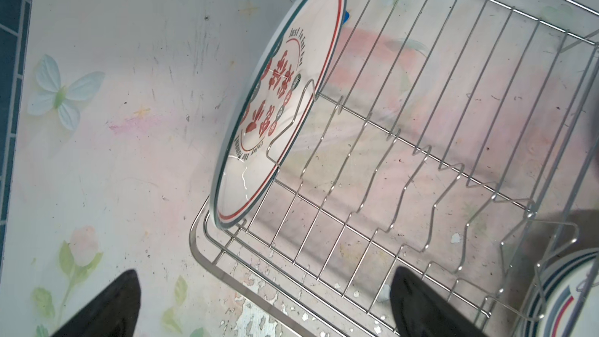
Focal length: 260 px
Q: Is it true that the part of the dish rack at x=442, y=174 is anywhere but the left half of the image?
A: yes
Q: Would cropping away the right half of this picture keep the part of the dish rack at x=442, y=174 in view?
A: no
